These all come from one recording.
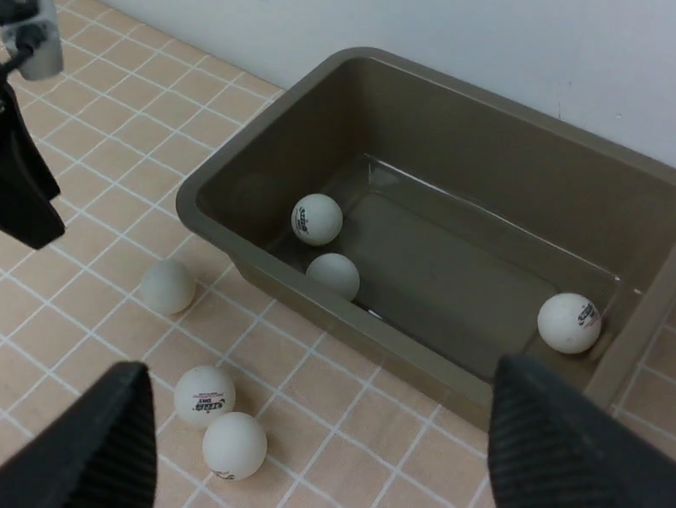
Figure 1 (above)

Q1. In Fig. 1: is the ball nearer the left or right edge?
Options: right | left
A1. left

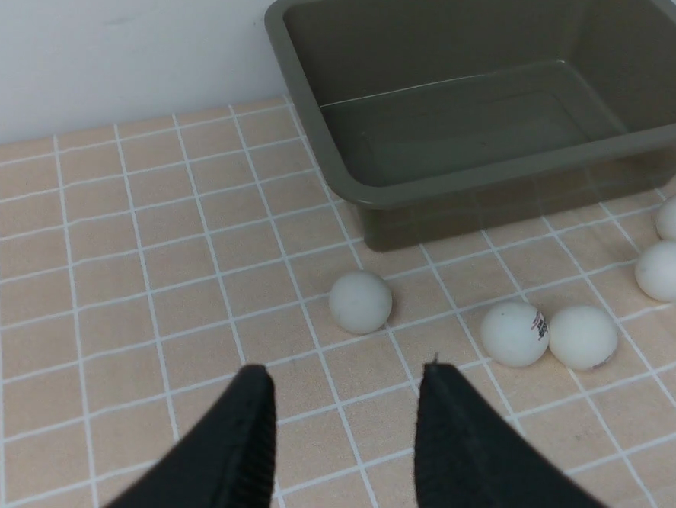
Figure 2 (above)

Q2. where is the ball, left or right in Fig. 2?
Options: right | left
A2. right

